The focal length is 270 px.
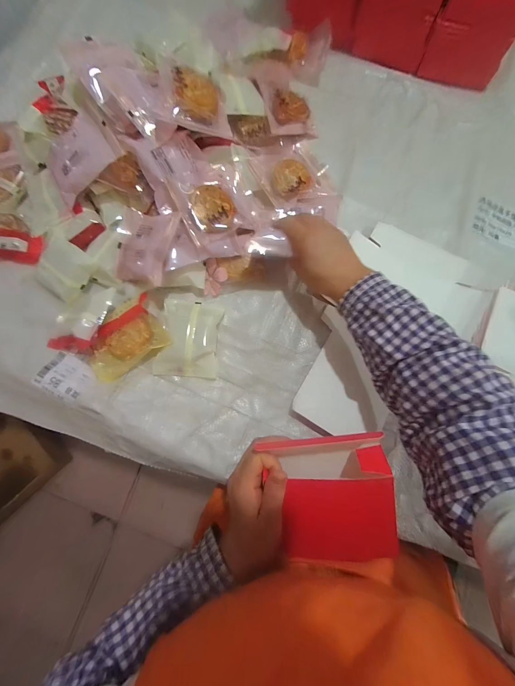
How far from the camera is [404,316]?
0.949 ft

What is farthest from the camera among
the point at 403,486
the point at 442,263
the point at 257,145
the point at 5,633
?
the point at 5,633

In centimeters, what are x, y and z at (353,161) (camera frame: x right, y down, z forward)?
(17.3, -32.7, 48.5)

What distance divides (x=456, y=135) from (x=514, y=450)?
54.1 cm

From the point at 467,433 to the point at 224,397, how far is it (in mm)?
289

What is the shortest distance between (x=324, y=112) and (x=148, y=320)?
495mm

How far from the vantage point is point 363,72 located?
1.650ft

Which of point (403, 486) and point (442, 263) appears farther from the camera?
point (442, 263)

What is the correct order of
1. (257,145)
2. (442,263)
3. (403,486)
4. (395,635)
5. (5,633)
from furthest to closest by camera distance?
1. (5,633)
2. (257,145)
3. (442,263)
4. (403,486)
5. (395,635)

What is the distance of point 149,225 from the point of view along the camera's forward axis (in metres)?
0.394

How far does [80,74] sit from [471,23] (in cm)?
60.7

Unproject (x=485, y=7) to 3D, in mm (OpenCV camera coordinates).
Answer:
(345, -510, 407)

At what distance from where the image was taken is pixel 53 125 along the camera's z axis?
0.432 meters

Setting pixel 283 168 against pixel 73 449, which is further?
pixel 73 449

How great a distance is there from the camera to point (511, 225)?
1.473ft

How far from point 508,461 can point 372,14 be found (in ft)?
2.309

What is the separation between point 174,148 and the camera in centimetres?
39.1

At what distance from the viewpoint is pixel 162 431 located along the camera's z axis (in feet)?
1.283

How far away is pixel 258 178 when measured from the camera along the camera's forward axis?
440 mm

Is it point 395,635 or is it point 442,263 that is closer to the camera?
point 395,635

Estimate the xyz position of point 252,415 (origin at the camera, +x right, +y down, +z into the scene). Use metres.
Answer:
(-0.007, 0.107, 0.396)

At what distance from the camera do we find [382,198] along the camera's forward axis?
1.532 feet

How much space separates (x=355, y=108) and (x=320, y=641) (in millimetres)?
722
